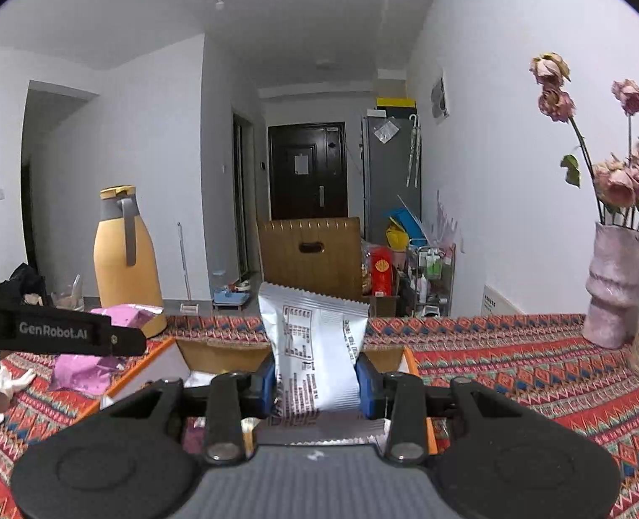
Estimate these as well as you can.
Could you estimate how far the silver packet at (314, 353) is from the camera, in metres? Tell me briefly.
Looks like 0.13 meters.
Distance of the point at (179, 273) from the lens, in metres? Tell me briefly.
2.81 meters from the camera.
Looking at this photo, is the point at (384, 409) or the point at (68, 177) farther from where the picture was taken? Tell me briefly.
The point at (68, 177), I'd say.
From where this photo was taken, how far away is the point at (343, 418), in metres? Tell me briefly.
0.11 meters or so.
